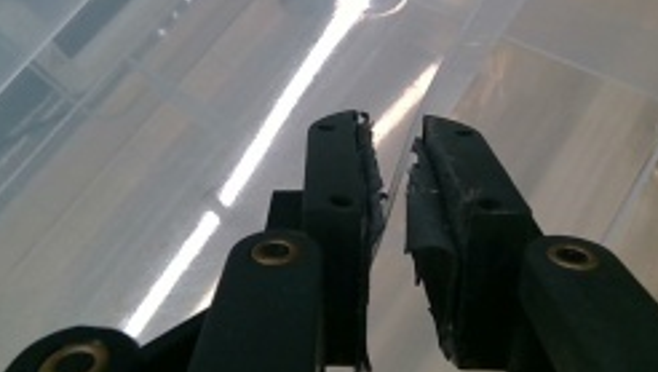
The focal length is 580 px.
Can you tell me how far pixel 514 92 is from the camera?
0.322 m

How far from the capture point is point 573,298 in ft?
0.212

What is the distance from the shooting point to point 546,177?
0.985 feet

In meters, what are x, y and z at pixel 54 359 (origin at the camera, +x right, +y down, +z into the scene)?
(-0.027, 0.017, 0.060)

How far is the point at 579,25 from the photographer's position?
0.327 meters

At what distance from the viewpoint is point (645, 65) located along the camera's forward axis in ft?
1.012

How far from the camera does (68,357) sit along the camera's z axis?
61mm

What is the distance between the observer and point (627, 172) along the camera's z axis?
0.291 m

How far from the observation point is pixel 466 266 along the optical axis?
7.8cm

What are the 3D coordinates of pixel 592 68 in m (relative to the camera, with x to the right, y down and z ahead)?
(0.147, -0.066, 0.316)

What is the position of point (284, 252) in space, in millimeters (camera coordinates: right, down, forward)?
(-6, 8, 75)

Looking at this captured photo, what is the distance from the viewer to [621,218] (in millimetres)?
276
